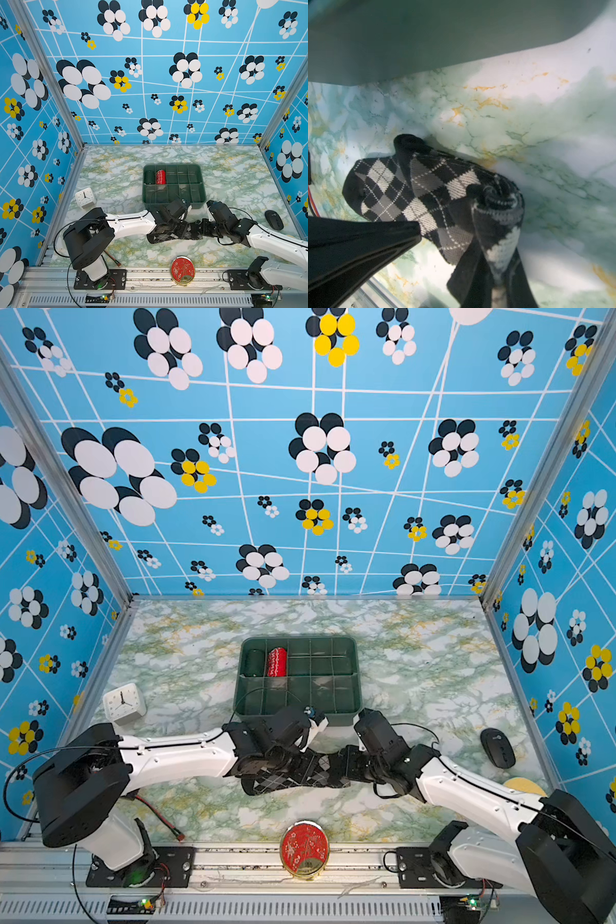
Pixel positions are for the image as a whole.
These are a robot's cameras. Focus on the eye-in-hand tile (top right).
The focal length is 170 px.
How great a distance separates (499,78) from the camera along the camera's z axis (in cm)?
11.3

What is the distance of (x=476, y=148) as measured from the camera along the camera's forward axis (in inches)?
5.24

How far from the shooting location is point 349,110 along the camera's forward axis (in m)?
0.27

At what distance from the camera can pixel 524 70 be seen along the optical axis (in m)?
0.10

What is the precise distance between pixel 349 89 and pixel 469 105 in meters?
0.21

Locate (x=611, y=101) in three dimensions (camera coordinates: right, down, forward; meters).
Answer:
(0.075, -0.025, 0.073)

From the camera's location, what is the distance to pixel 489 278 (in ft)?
0.21

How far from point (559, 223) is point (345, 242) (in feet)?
0.39

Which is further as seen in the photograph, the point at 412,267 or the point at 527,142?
the point at 412,267

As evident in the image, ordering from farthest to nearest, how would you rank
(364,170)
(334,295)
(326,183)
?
(326,183)
(364,170)
(334,295)

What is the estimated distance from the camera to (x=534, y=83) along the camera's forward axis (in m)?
0.10

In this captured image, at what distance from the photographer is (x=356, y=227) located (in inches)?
4.33

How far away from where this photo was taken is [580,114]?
0.273 ft

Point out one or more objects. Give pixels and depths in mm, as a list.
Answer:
- socks (422,191): 159 mm

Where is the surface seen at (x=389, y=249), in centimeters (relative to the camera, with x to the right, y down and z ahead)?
(-4.2, 5.4, 11.5)

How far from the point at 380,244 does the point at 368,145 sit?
0.548 ft

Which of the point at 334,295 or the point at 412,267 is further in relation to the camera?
the point at 412,267

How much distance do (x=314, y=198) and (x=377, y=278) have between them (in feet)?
0.82
